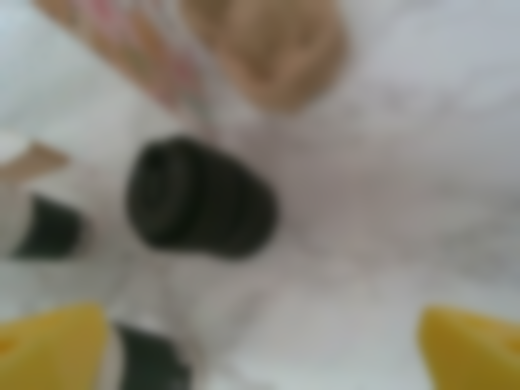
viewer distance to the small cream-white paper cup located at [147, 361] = 0.234 m
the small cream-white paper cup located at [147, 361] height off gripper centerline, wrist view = Down: 0.136 m
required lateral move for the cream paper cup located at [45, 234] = Left
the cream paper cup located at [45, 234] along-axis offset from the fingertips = 0.229 m
